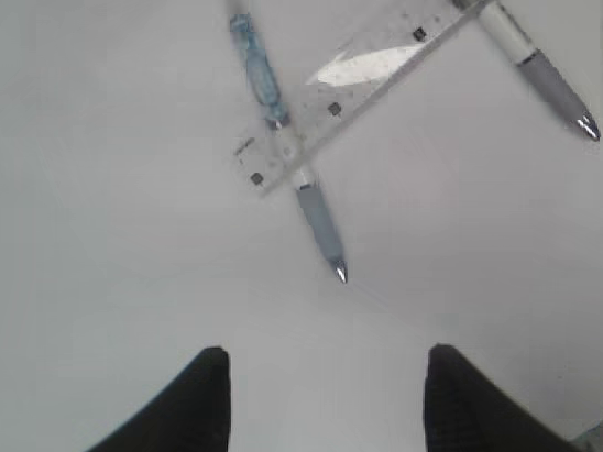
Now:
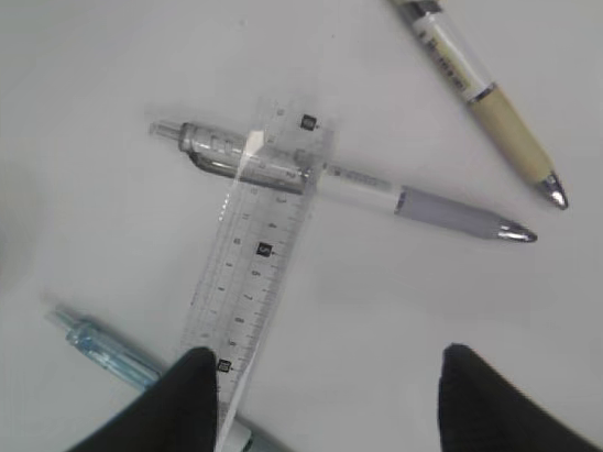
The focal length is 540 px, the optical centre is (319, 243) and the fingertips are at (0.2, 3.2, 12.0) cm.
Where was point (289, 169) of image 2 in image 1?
out of view
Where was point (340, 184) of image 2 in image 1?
[499, 19]
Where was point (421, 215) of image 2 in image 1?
[538, 77]
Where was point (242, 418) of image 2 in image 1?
[312, 168]
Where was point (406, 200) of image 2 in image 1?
[533, 60]
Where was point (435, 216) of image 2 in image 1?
[547, 82]
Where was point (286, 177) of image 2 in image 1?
out of view
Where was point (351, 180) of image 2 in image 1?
[508, 20]
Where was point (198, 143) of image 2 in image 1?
out of view
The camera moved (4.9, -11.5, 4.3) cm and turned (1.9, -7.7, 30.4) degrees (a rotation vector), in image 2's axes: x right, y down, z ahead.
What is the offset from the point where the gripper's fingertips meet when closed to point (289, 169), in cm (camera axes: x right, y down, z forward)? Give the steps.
Match in image 1: out of view, so can't triangulate
Depth ~ 19.7 cm
Right of the camera = (x - centre x) * depth / focal length = (289 - 319) * 19.7 / 540 = -1.1 cm
Down from the camera = (y - centre y) * depth / focal length = (169 - 243) * 19.7 / 540 = -2.7 cm
Offset = (right, down, depth) - fingertips = (-1.1, -2.7, 19.7) - (0.2, 3.2, 12.0) = (-1.3, -5.9, 7.7) cm
Between the fingers? no
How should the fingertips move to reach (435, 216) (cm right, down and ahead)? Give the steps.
Match in image 1: (547, 82)
Lens distortion: small
Corrected for the turn = (547, 82) rotated by (-1.9, 7.7, -30.4) degrees = (514, -24)
Shift in y = -24 - 216 = -240 px
Pixels from centre = -24 - 243 = -267 px
Depth = (focal length * move down - pixels from centre * move ahead) / shift = (540 * (-11.5) - (-267) * 4.3) / (-240) = (-6210 - (-1148.1)) / (-240) = -5061.9 / (-240) = 21.1 cm
Right of the camera = (x - centre x) * depth / focal length = (435 - 319) * 21.1 / 540 = 4.5 cm
Down from the camera = (y - centre y) * depth / focal length = (216 - 243) * 21.1 / 540 = -1.1 cm
Offset = (right, down, depth) - fingertips = (4.5, -1.1, 21.1) - (0.2, 3.2, 12.0) = (4.3, -4.3, 9.1) cm
Between the fingers? no
